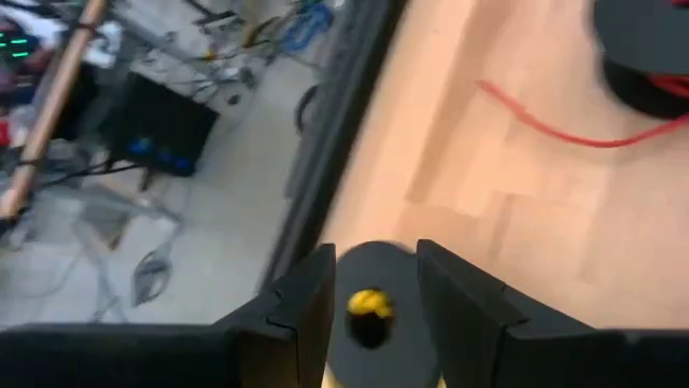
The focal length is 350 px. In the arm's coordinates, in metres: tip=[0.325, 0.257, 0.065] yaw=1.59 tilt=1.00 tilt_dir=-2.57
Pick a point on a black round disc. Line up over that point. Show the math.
Black round disc: pixel (377, 265)
Where the gripper would land: (465, 290)
Gap right in the image: about -0.028 m
Gap up in the image: about 0.011 m
Image right, in the arm's axes = (cos(yaw), sin(yaw)) = (cos(1.59), sin(1.59)) = (-0.019, 1.000)
Image up, in the arm's axes = (-sin(yaw), cos(yaw)) = (-1.000, -0.019)
Move = gap right * image right + gap up * image up = -0.028 * (-0.019, 1.000) + 0.011 * (-1.000, -0.019) = (-0.010, -0.028) m
Target = tip + move = (0.325, 0.257) + (-0.010, -0.028) = (0.315, 0.229) m
Length of the move = sqrt((-0.010)^2 + (-0.028)^2) = 0.030 m
Lined up before moving (within 0.02 m)? 0.030 >= 0.02, so no
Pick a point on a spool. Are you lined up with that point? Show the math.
Spool: pixel (642, 26)
Where the gripper would land: (465, 290)
Gap right in the image: about 0.085 m
Gap up in the image: about 0.068 m
Image right, in the arm's axes = (cos(yaw), sin(yaw)) = (cos(1.59), sin(1.59)) = (-0.019, 1.000)
Image up, in the arm's axes = (-sin(yaw), cos(yaw)) = (-1.000, -0.019)
Move = gap right * image right + gap up * image up = 0.085 * (-0.019, 1.000) + 0.068 * (-1.000, -0.019) = (-0.070, 0.084) m
Target = tip + move = (0.325, 0.257) + (-0.070, 0.084) = (0.255, 0.341) m
Length of the move = sqrt((-0.070)^2 + 0.084^2) = 0.109 m
Lined up (within 0.02 m)? 0.109 >= 0.02, so no
